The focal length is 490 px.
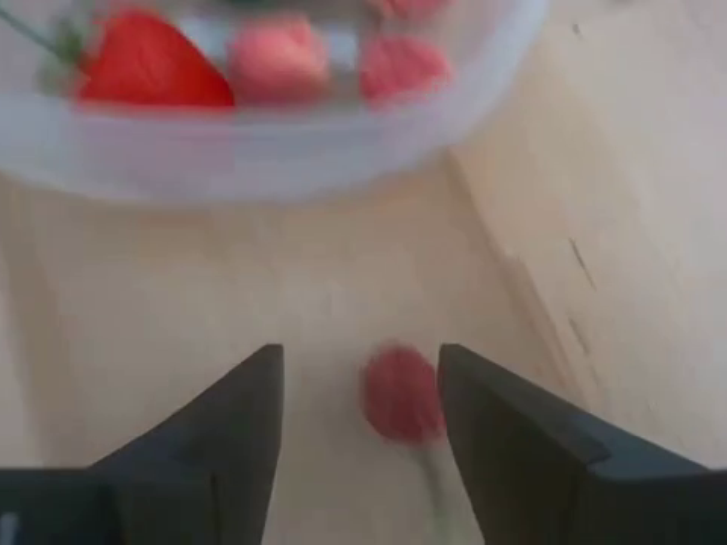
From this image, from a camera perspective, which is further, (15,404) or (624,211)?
(624,211)

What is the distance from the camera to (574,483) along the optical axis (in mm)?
62

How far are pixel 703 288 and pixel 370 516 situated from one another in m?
0.113

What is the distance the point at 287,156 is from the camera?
0.101m

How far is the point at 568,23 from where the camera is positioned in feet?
0.544

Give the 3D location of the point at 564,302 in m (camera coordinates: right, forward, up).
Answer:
(0.056, 0.144, -0.008)

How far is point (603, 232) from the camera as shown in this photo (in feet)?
0.490

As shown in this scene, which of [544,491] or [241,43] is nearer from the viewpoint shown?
[544,491]

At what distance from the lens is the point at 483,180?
5.93 inches

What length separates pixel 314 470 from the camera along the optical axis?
128mm

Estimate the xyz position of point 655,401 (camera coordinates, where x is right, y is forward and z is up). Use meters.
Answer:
(0.078, 0.139, -0.035)

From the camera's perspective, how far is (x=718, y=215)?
0.153 meters

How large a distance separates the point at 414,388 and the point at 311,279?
4.3cm

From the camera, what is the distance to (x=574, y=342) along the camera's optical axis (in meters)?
0.141

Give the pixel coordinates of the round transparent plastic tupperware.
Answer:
(220, 152)

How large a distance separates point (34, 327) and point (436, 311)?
4.48 inches
